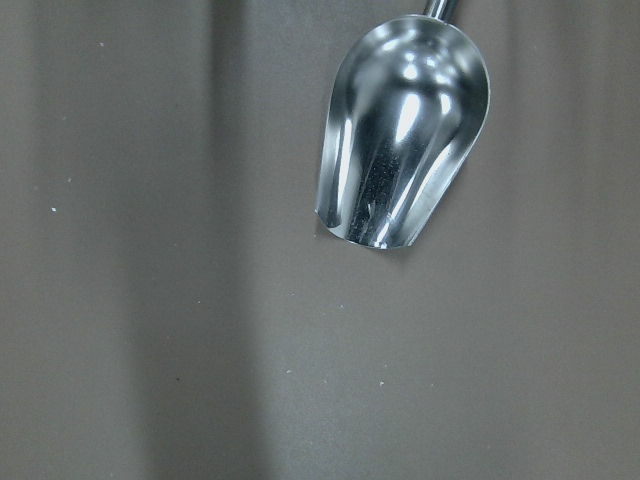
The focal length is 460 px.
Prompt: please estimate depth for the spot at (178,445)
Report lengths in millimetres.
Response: Approximately 329 millimetres.

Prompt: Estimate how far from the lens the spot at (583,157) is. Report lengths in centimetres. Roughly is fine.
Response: Looks like 33 centimetres.

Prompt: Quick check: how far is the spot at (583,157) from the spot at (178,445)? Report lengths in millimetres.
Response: I'd say 354 millimetres.

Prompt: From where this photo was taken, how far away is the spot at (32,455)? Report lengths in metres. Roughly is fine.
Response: That's 0.33 metres.

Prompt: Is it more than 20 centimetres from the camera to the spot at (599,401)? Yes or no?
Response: yes

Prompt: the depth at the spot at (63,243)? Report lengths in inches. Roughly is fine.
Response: About 13 inches from the camera.

